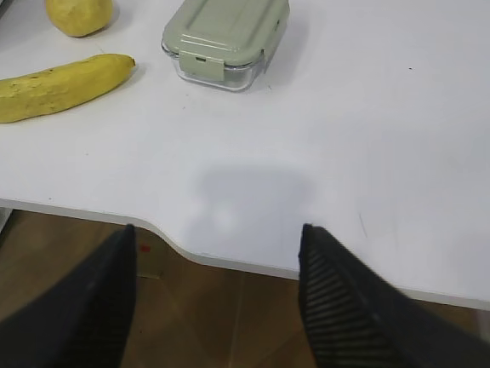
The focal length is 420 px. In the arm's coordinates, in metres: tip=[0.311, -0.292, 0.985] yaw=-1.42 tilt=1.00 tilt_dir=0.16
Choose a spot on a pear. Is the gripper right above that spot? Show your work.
Pear: pixel (78, 4)
Where the gripper would land: (212, 361)
Error right in the image ≈ -0.145 m
Error up in the image ≈ 0.358 m
Image right, in the arm's axes = (cos(yaw), sin(yaw)) = (cos(-1.42), sin(-1.42)) = (0.150, -0.989)
Image up, in the arm's axes = (-sin(yaw), cos(yaw)) = (0.989, 0.150)
Move = error right * image right + error up * image up = -0.145 * (0.150, -0.989) + 0.358 * (0.989, 0.150) = (0.332, 0.197) m
Target = tip + move = (0.311, -0.292) + (0.332, 0.197) = (0.643, -0.095) m
Distance to move = sqrt(0.332^2 + 0.197^2) = 0.386 m
Lined up (within 0.02 m)? 0.386 >= 0.02, so no
